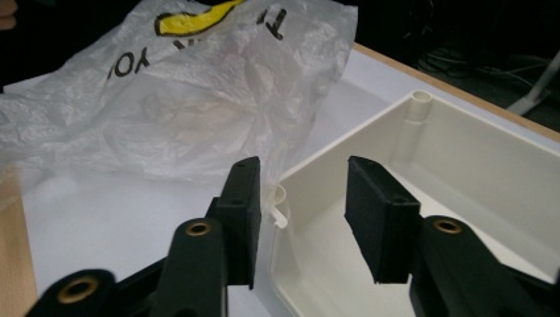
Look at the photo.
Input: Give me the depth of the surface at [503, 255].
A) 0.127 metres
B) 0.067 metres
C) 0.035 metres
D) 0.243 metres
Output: D) 0.243 metres
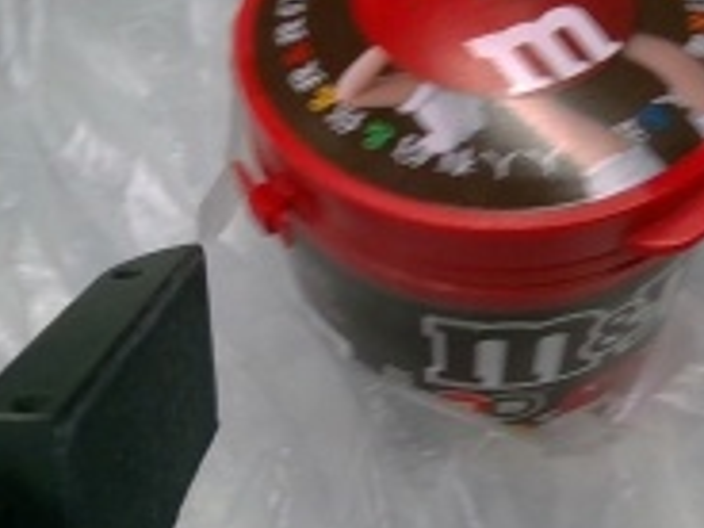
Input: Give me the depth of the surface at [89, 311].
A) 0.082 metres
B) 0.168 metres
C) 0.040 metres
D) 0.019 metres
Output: A) 0.082 metres
